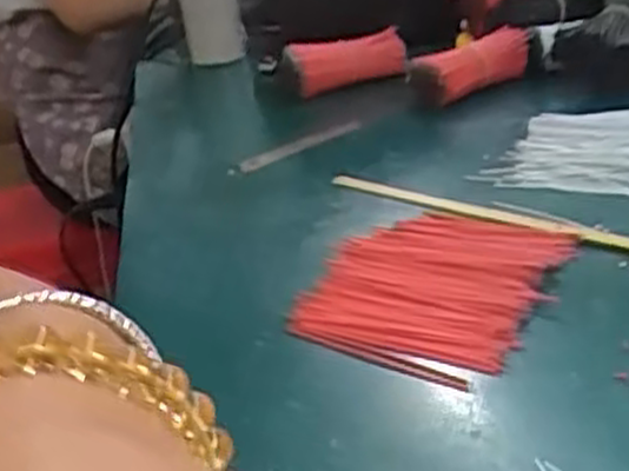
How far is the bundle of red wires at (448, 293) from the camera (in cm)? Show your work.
Opposite edges: (288, 328), (575, 243)
Actual size ≈ 11.6 cm
Size in the image = √((575 - 288)² + (328 - 243)²) = 299 px
Focal length ≈ 920 px
Distance = focal length · actual size / size in the image = 920 · 11.6 / 299 = 35.7 cm
